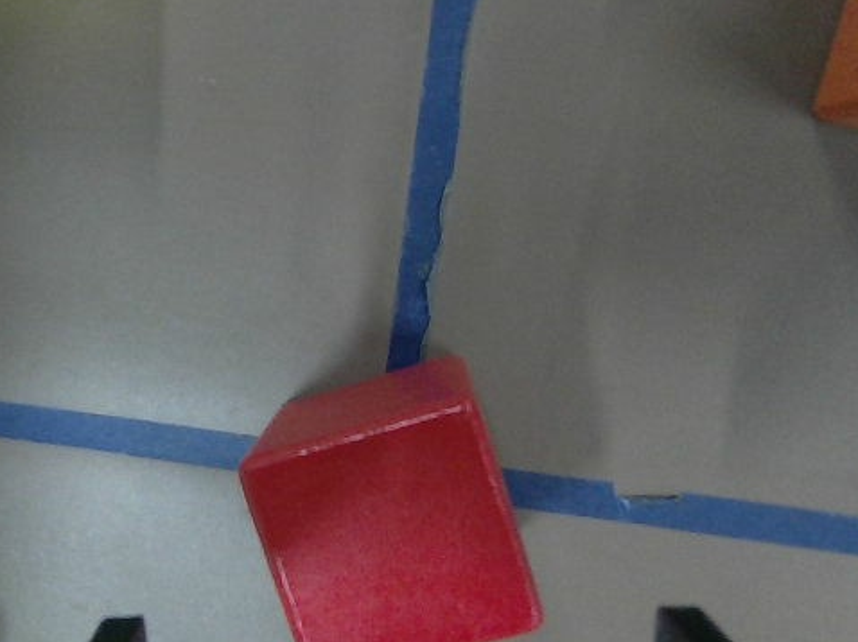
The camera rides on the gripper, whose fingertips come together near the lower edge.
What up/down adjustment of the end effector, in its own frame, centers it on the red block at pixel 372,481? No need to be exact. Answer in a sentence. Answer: From the hand camera's perspective, the red block at pixel 372,481 is offset from the gripper centerline by 3 cm up.
